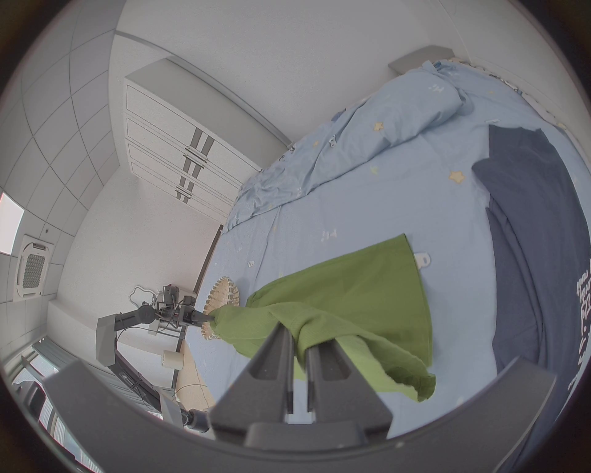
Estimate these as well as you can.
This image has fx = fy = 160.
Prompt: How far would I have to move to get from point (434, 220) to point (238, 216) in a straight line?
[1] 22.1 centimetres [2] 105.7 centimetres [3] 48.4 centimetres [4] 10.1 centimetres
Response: 2

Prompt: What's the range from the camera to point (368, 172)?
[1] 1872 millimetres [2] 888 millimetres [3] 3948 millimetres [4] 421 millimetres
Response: 4

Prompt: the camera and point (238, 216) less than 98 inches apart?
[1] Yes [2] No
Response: 1

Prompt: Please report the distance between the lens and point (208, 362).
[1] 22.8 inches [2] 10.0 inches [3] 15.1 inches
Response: 1

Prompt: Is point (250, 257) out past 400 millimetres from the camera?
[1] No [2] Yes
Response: 2

